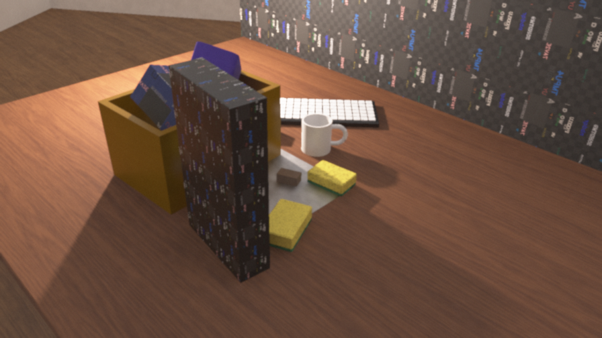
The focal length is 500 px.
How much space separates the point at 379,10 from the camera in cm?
135.9

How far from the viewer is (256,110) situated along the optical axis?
66.5 centimetres

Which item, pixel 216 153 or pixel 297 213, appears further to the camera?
pixel 297 213

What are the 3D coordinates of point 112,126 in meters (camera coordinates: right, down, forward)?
(-0.362, -0.082, 0.967)

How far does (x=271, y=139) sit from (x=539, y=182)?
58.0 centimetres

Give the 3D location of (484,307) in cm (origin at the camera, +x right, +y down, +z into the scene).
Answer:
(28.2, 21.4, 77.5)

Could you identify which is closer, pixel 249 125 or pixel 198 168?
pixel 249 125

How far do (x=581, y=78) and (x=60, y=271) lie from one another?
107.6cm

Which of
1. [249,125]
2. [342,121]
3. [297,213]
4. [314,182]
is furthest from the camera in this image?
[342,121]

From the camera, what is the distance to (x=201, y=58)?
0.78 m

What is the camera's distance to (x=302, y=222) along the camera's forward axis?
0.89 m

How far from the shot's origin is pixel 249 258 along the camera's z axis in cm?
79.3

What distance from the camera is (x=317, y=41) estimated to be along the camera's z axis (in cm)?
156.8

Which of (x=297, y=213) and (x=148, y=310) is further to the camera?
(x=297, y=213)

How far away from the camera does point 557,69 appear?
3.576 ft

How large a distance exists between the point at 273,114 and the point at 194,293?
0.43 m

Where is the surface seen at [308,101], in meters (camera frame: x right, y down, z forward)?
(0.021, -0.179, 1.336)

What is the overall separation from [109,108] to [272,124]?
326 mm

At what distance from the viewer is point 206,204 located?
32.16 inches

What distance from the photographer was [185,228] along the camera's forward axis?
91.9cm

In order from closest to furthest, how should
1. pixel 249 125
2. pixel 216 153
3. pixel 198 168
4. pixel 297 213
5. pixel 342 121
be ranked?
1. pixel 249 125
2. pixel 216 153
3. pixel 198 168
4. pixel 297 213
5. pixel 342 121

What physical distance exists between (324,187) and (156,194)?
32.9 cm

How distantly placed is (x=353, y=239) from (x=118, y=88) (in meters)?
0.88
